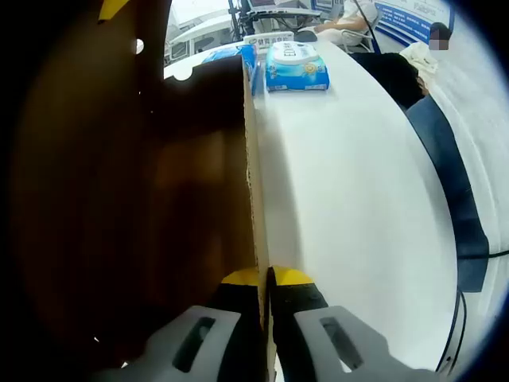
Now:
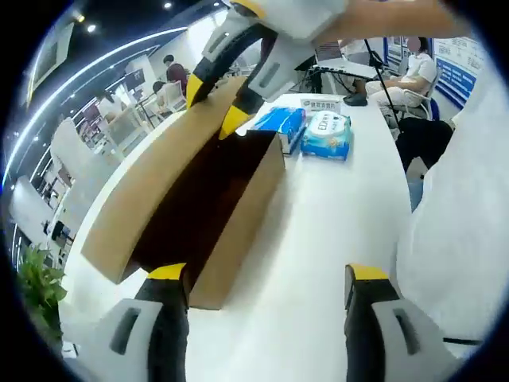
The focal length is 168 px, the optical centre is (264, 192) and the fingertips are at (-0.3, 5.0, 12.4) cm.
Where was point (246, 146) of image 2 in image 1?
[196, 88]
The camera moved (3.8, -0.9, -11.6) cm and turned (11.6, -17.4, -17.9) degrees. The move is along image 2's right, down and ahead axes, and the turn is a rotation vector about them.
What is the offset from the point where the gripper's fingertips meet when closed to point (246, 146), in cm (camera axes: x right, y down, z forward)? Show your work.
Match in image 1: (196, 88)
Lens distortion: too large to triangulate
Depth ≈ 31.8 cm
Right of the camera ≈ -3.4 cm
Down from the camera ≈ -9.2 cm
From the fingertips = (right, down, depth) − fingertips = (-3.4, -9.2, 31.8) − (-0.3, 5.0, 12.4) = (-3.1, -14.2, 19.4) cm
Between the fingers? no
